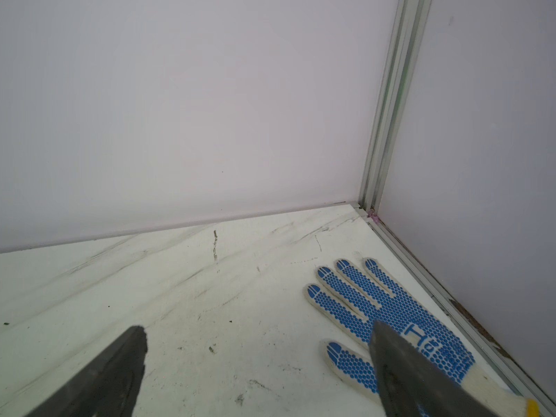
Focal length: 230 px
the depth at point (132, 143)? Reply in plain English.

Looking through the camera, point (132, 143) is about 364 mm away.

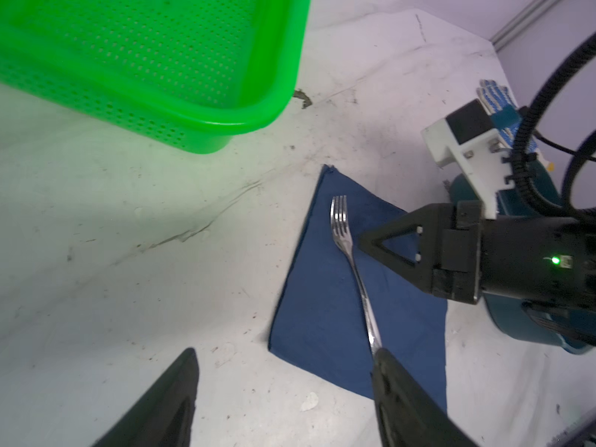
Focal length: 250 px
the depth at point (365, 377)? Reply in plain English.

Looking through the camera, point (365, 377) is about 244 mm away.

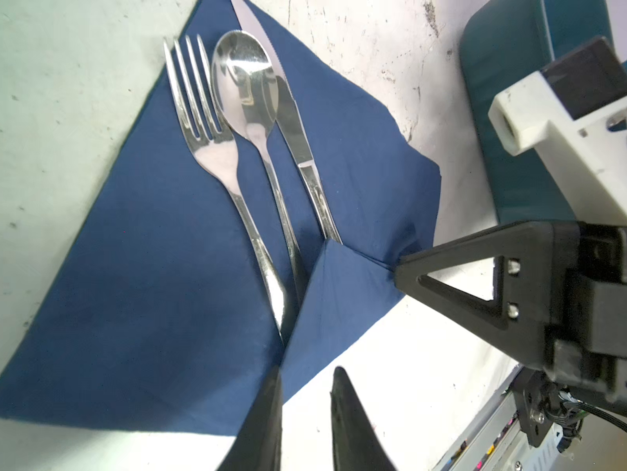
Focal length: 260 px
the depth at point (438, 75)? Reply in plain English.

Looking through the camera, point (438, 75) is about 229 mm away.

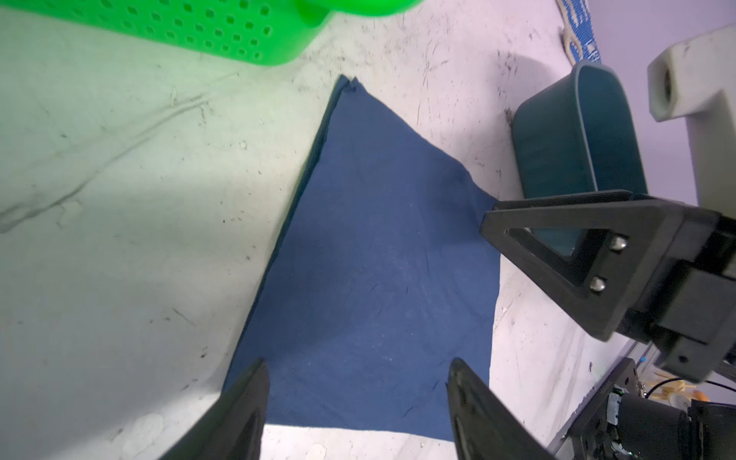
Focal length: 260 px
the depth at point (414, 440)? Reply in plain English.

Looking through the camera, point (414, 440) is about 182 mm away.

